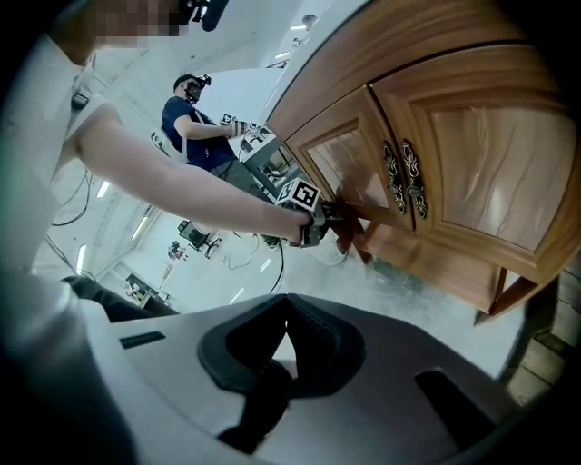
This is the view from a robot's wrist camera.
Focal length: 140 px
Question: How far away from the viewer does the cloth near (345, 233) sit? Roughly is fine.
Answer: 38 centimetres.

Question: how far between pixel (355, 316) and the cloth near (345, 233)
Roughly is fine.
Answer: 34 centimetres.

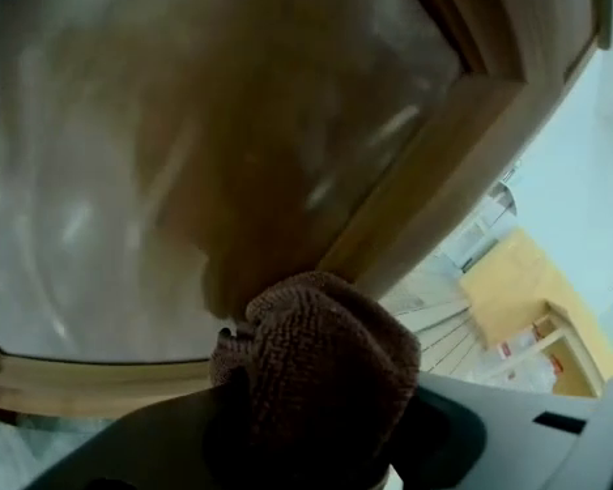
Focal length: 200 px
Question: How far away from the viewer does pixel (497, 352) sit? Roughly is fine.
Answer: 98 centimetres.

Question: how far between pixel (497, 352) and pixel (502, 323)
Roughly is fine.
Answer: 30 centimetres.

